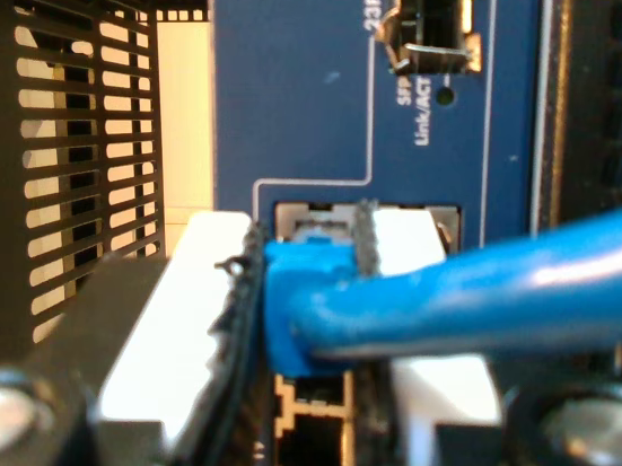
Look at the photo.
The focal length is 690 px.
**Question:** What's the depth to the blue switch at x=298, y=77 (inches)? Use a full sentence.
**Answer:** Looking through the camera, the blue switch at x=298, y=77 is about 3.7 inches away.

**Question:** Okay, the port at x=322, y=219 versus the black vented panel at x=72, y=157: which one's closer to the camera? Use a full sentence.
**Answer:** For the port at x=322, y=219 versus the black vented panel at x=72, y=157, closer to the camera is the port.

**Question:** Depth order question: does the point at x=533, y=35 come after the point at x=119, y=134 going away from the camera? True or false?
**Answer:** False.

**Question:** How far away does the point at x=561, y=58 sit from the point where this was shot (inches)? Use a full sentence.
**Answer:** The z-distance from the camera to the point at x=561, y=58 is 3.2 inches.

**Question:** Which one is closer up, the point at x=94, y=150 or the point at x=541, y=76? Use a full sentence.
**Answer:** The nearer to the camera, of the point at x=94, y=150 and the point at x=541, y=76, is the point at x=541, y=76.

**Question:** I'd like the distance from the camera to the point at x=152, y=307. [inches] Use a full sentence.
**Answer:** The point at x=152, y=307 is at a depth of 3.1 inches.

**Question:** Guess how far the point at x=498, y=205 is from the lens. [inches] Use a full sentence.
**Answer:** Along the camera's viewing axis, the point at x=498, y=205 is 3.7 inches out.

**Question:** Could you tell me how far apart the point at x=94, y=150 and the blue switch at x=298, y=77 really are (inches)? Use a full sentence.
**Answer:** A straight line from the point at x=94, y=150 to the blue switch at x=298, y=77 would be 12.9 inches long.

